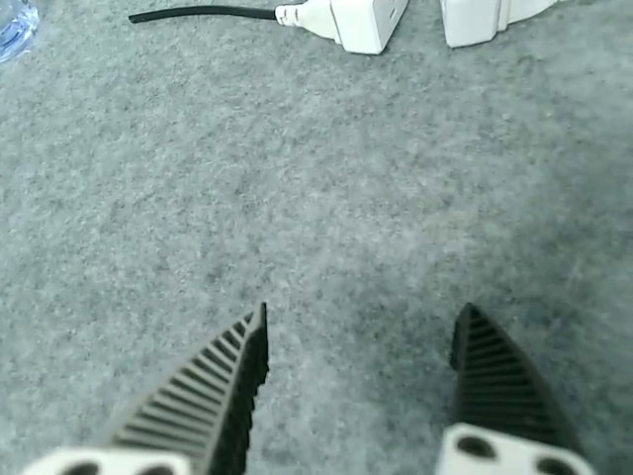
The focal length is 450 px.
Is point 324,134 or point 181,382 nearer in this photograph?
point 181,382

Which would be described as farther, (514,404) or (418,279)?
(418,279)

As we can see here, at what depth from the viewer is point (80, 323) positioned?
0.18 m

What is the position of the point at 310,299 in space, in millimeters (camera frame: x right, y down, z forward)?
(1, 21, 153)

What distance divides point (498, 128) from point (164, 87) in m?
0.14

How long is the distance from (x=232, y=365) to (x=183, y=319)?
0.07 meters

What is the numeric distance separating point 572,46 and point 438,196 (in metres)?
0.07

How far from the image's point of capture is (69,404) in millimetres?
170

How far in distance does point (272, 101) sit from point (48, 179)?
0.11 meters

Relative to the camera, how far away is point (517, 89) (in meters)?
0.15

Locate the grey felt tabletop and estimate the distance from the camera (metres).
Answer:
(298, 198), 0.166 metres

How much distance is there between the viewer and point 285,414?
0.482 feet

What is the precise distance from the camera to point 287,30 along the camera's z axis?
191 mm

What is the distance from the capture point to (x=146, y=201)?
18.7 cm

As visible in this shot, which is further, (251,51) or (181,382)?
(251,51)

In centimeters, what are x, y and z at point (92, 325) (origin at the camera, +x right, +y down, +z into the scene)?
(-8.4, 3.4, 17.6)

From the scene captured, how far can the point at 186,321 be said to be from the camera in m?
0.17

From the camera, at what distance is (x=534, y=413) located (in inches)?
3.25
